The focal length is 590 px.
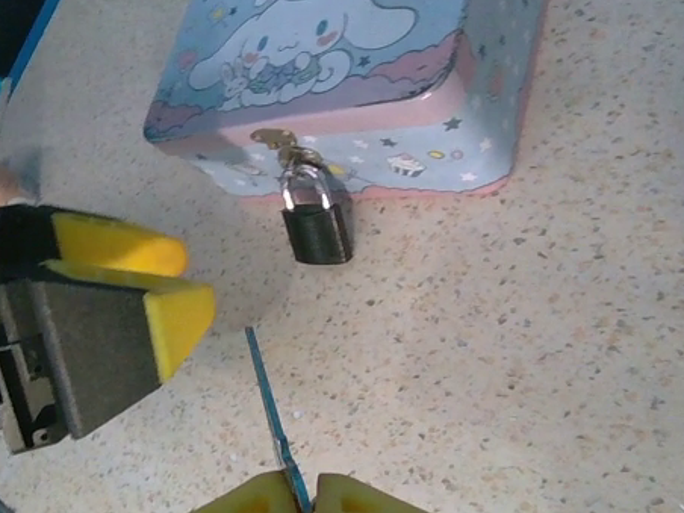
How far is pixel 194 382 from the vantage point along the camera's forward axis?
31.7cm

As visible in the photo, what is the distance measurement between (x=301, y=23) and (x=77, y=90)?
37.9 cm

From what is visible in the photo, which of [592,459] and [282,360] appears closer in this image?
[592,459]

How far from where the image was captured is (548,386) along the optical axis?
220 mm

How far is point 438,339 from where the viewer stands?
0.824ft

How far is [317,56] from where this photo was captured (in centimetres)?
24.9

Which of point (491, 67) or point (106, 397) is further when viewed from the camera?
point (491, 67)

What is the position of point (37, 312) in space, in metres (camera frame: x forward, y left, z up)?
(0.182, 0.098, -0.018)

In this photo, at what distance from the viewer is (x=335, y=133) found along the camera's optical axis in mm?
246

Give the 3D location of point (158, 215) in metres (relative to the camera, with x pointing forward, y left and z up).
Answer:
(0.399, 0.126, 0.028)

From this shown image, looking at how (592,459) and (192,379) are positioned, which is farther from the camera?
(192,379)

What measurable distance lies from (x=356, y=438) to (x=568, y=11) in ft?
0.708

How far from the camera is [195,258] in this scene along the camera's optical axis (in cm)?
35.9

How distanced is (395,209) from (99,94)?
14.22 inches

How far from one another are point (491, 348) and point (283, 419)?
0.103 m

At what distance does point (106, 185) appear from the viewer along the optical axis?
0.454m

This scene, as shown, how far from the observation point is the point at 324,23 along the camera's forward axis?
255 millimetres

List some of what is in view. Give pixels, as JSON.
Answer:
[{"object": "key", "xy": [273, 412]}]
